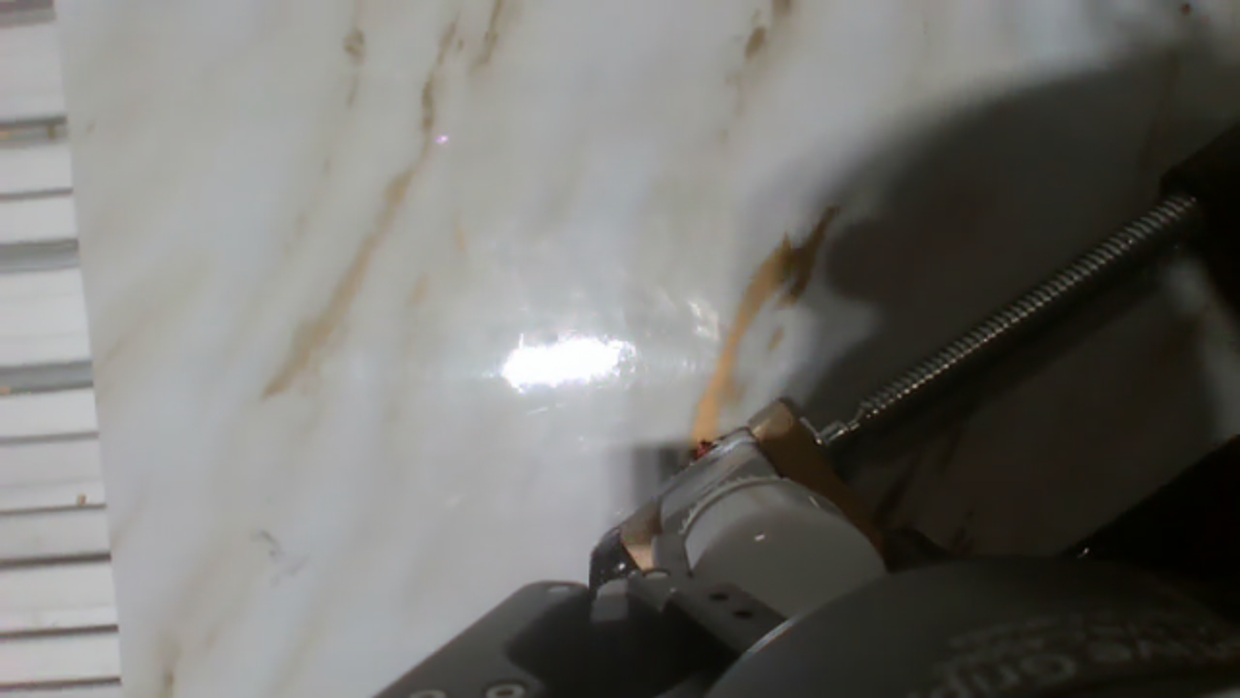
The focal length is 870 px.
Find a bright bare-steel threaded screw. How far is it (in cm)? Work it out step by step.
Location: (1120, 254)
Edge pixels: (834, 447), (1197, 205)
Apparent size = sqrt((1197 - 834)^2 + (447 - 205)^2) = 436 px
True size ≈ 14.4 cm
Distance from the camera = focal length * true size / apparent size = 870 * 14.4 / 436 = 28.7 cm
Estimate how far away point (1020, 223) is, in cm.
30.5
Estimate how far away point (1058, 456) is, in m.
0.306
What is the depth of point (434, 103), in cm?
31.1
